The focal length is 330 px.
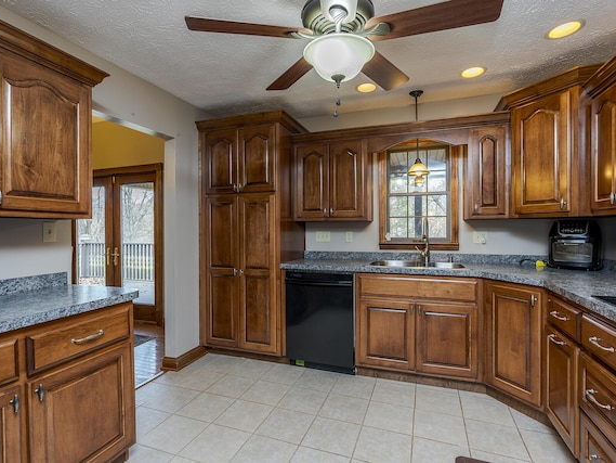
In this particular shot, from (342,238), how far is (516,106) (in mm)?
1901

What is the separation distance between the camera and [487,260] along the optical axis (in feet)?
9.94

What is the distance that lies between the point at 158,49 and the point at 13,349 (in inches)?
76.8

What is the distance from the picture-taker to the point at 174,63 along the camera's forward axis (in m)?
2.43

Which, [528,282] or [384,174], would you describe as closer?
[528,282]

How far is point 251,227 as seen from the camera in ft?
10.3

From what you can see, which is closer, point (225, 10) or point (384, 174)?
point (225, 10)

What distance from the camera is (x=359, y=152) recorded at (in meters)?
3.11

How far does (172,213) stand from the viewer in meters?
3.07

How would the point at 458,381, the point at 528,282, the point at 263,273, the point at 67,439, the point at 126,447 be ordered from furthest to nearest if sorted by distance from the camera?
the point at 263,273, the point at 458,381, the point at 528,282, the point at 126,447, the point at 67,439

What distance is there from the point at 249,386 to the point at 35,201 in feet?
6.42

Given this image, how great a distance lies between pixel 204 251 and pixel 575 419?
3032 millimetres

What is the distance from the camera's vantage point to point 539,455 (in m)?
1.80

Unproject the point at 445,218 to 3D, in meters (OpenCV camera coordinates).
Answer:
(1.36, -0.13, 3.21)

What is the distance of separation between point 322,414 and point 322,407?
102mm

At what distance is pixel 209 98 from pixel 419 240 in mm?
2450

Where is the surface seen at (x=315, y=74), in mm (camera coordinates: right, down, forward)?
(62, -1244, 2595)

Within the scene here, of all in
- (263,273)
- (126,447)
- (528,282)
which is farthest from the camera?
(263,273)

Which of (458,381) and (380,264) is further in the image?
(380,264)

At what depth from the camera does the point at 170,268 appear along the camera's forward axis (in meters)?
3.07

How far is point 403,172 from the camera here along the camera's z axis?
3364 millimetres

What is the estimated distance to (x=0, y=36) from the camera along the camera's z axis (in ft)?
4.80

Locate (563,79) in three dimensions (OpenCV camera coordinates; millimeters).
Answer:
(1738, -1030, 2200)
